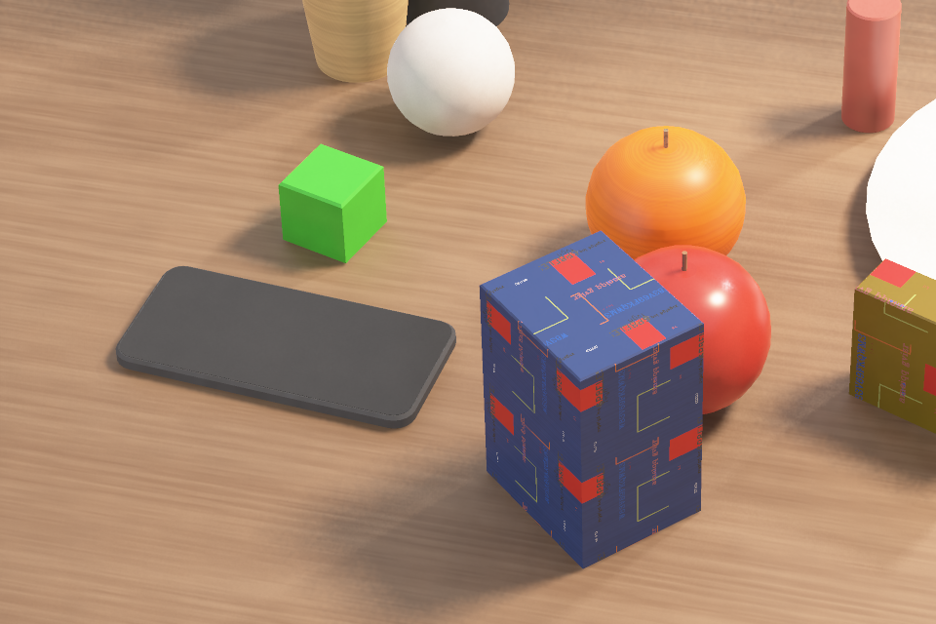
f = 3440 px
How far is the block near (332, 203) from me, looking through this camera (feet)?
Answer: about 5.6 feet
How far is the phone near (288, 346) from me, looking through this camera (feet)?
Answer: about 5.5 feet
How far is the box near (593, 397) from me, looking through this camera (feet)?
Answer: about 4.9 feet
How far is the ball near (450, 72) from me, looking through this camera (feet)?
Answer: about 5.8 feet
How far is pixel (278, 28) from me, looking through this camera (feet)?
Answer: about 6.2 feet
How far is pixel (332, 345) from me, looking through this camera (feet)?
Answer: about 5.5 feet
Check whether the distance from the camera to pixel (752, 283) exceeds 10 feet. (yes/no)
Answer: no
